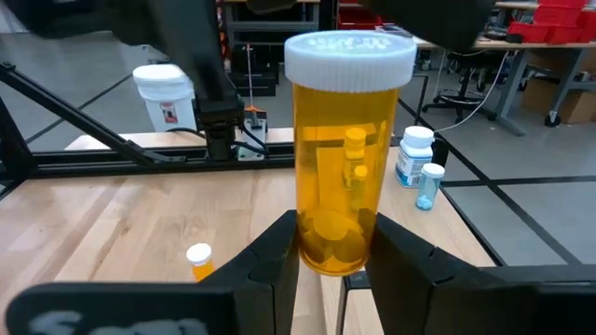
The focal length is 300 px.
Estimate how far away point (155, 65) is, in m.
2.27
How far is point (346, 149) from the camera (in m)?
0.07
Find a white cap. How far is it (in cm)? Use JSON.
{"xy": [340, 60], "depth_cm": 5.9}
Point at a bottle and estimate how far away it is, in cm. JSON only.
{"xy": [414, 150], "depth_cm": 42.5}
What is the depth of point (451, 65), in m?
3.09
